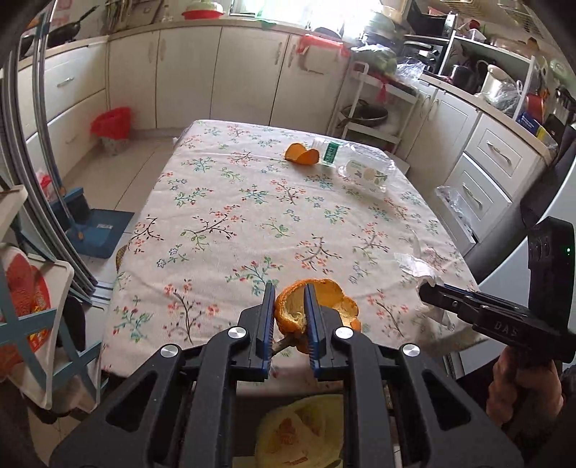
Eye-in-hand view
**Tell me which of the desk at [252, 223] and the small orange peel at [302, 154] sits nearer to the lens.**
the desk

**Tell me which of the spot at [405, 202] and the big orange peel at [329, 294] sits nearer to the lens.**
the big orange peel at [329, 294]

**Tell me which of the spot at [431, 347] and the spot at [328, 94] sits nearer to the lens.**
the spot at [431, 347]

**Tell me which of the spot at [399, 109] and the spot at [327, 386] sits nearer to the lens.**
the spot at [327, 386]

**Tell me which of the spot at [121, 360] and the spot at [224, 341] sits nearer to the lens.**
the spot at [224, 341]

